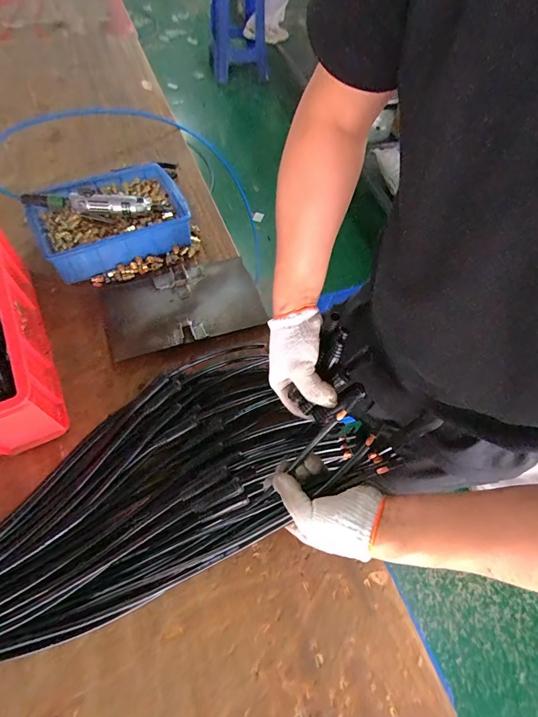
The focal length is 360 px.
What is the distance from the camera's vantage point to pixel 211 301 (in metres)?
0.716

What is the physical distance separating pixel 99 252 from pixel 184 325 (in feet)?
0.716

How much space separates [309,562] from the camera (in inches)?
20.22

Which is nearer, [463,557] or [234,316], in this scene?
[463,557]

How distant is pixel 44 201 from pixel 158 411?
0.515 m

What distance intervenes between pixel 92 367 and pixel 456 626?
1264 millimetres

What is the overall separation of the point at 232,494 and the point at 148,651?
0.707ft

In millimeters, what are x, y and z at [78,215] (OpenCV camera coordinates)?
(-389, -293, 729)

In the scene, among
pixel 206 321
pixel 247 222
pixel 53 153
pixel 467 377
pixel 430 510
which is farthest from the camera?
pixel 247 222

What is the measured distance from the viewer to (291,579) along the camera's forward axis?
50.2cm

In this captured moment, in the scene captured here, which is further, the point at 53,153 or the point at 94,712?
the point at 53,153

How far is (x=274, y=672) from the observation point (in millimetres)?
447

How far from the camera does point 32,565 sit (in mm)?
461

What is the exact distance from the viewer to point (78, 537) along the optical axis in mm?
491

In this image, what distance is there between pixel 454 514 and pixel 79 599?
464 mm

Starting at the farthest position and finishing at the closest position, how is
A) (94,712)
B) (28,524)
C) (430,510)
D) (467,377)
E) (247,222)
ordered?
(247,222)
(28,524)
(94,712)
(430,510)
(467,377)

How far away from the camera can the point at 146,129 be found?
0.956 m

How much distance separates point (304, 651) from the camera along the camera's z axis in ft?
1.511

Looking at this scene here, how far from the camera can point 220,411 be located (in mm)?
563

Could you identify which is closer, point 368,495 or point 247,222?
point 368,495

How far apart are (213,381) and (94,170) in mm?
769

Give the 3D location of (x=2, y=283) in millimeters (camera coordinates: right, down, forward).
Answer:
(-463, -130, 620)

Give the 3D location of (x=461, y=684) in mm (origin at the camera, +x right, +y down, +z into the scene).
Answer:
(562, 950, 1040)
